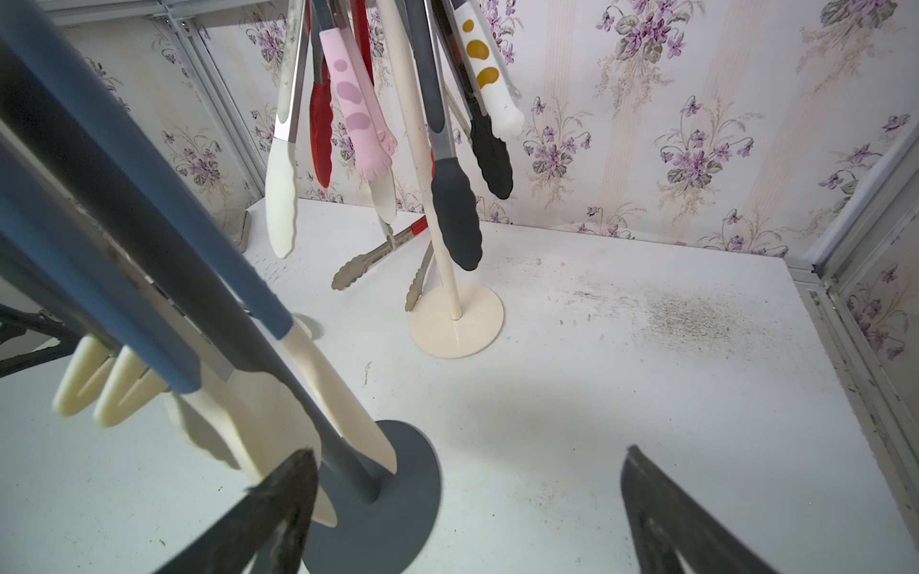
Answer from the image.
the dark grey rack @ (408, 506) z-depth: 30.7cm
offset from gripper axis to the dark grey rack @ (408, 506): 5.4cm to the left, 22.6cm down
